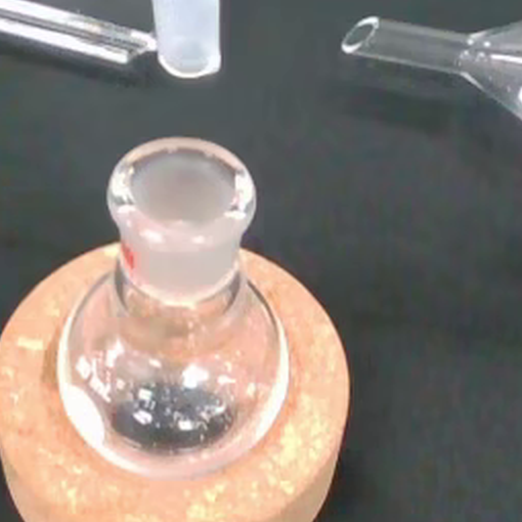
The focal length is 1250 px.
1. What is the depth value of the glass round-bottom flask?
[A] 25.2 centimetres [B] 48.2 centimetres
A
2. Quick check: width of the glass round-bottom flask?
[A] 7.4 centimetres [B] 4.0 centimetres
B
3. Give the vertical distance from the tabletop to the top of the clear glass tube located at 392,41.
1.5 centimetres
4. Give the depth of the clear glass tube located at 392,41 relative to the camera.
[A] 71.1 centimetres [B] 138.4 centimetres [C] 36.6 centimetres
C
